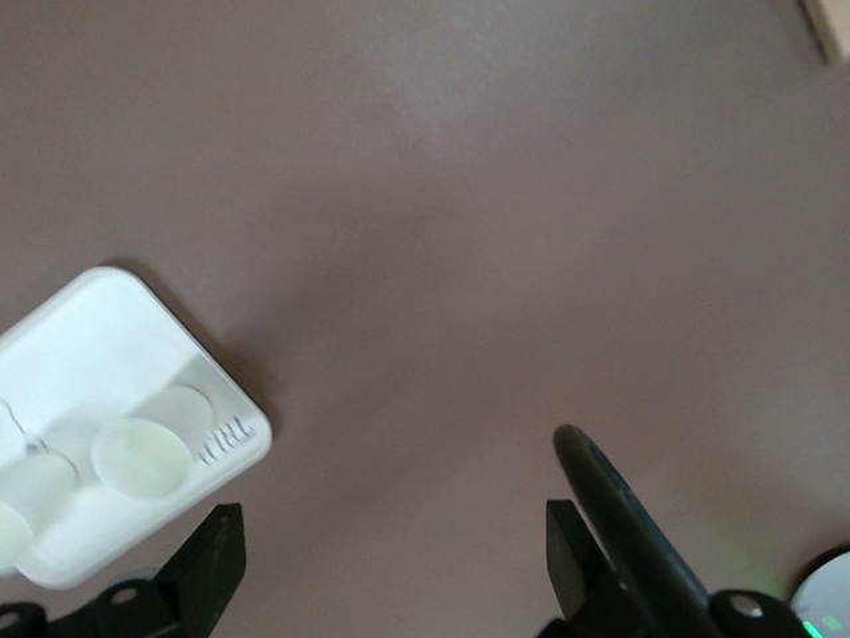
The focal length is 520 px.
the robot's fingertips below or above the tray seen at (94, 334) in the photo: below
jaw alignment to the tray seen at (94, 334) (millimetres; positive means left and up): +278, +15
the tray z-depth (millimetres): 446
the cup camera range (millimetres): 413
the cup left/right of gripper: left
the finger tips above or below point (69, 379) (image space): below
